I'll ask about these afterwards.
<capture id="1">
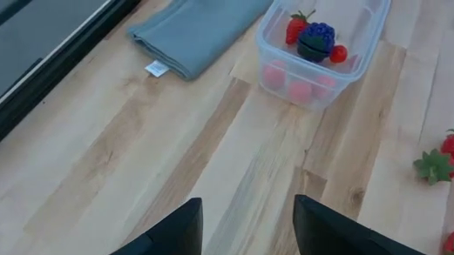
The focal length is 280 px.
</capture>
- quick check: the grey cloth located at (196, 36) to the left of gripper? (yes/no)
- Yes
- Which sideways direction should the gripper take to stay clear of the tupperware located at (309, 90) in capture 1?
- Left
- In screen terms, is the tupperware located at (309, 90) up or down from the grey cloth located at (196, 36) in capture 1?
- Down
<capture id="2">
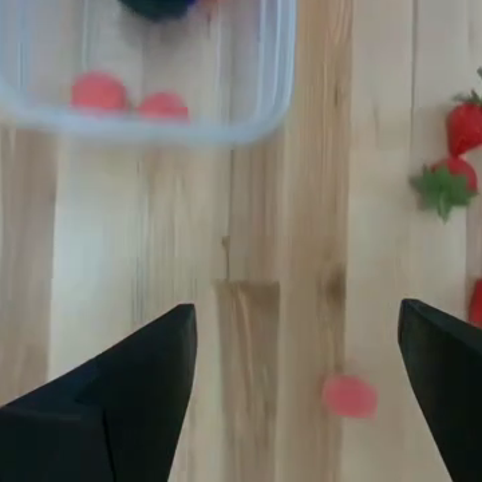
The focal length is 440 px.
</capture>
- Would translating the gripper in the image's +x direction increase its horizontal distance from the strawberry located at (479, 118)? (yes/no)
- No
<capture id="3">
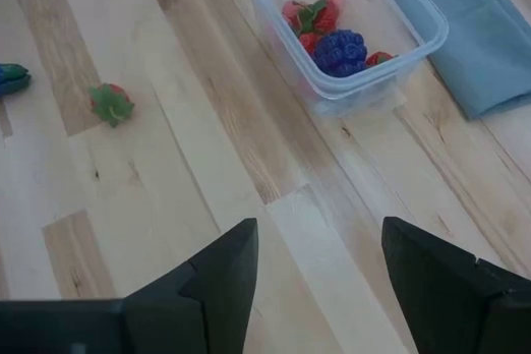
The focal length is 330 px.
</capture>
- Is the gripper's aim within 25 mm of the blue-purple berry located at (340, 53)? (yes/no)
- No
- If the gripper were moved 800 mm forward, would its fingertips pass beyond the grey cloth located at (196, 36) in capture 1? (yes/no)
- Yes
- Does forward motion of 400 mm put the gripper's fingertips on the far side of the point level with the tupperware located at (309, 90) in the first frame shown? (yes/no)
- Yes
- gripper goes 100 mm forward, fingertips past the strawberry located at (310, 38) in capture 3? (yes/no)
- No
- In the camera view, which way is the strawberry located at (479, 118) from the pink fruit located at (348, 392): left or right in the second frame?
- Right
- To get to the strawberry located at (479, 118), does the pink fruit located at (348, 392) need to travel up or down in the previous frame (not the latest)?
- Up
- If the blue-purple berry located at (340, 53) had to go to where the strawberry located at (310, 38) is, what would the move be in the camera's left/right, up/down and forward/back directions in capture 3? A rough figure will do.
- Left: 25 mm, then up: 23 mm, then forward: 23 mm
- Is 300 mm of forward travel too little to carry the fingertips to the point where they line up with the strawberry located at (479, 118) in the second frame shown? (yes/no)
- No
